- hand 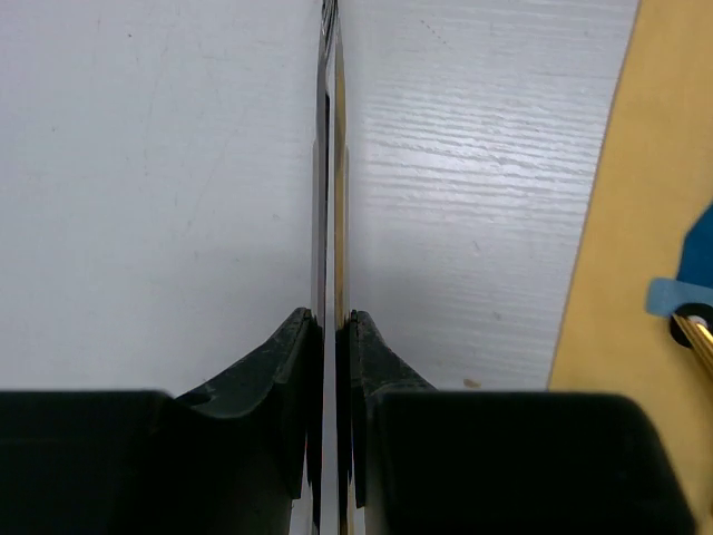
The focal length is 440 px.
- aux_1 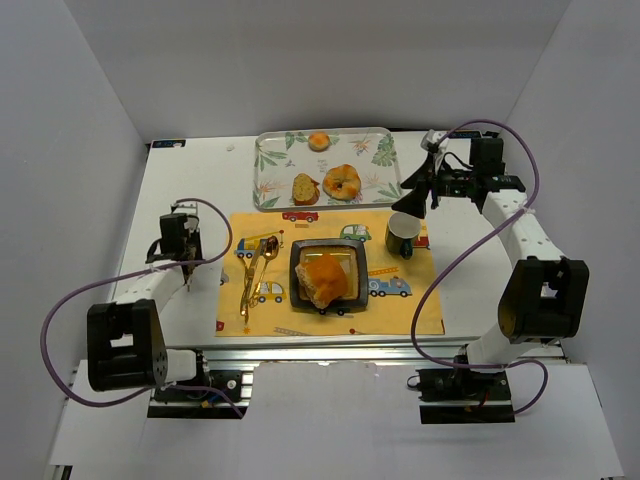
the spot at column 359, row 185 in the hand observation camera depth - 177 mm
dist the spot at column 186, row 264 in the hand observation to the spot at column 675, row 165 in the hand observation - 197 mm
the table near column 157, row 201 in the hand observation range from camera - 190 mm
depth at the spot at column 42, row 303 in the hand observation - 203 mm
